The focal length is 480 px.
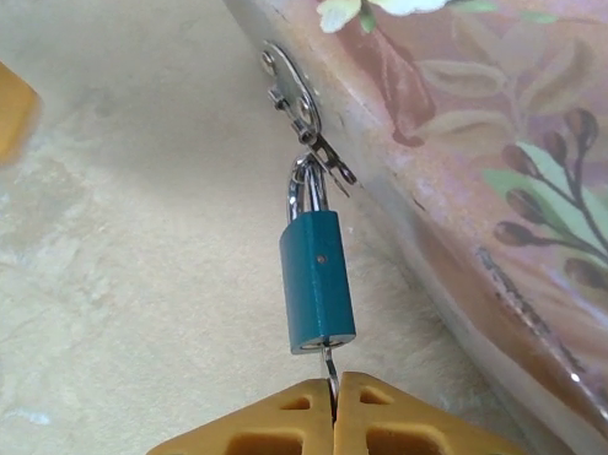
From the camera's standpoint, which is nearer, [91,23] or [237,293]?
[237,293]

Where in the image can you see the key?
(329, 367)

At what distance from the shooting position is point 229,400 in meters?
0.140

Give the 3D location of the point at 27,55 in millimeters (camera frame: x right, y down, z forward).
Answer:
(-151, -94, 272)

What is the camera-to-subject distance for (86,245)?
0.617 feet

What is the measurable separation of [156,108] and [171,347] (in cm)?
10.9

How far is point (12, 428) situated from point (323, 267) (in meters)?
0.135

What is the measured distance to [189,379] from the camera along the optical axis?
0.483 feet

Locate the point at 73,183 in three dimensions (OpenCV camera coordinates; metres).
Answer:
(-0.097, -0.019, 0.208)

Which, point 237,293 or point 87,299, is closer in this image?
point 237,293

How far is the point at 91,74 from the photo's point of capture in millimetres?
242

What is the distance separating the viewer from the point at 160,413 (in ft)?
0.477

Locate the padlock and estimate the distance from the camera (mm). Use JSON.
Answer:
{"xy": [317, 281], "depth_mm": 87}

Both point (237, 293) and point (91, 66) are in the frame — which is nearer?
point (237, 293)

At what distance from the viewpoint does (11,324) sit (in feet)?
0.598

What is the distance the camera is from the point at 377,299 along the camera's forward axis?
13.8 centimetres

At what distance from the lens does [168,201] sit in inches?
7.25

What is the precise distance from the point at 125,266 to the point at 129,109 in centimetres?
8.0

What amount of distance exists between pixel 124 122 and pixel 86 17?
0.317ft

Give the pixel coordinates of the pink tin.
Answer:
(533, 180)
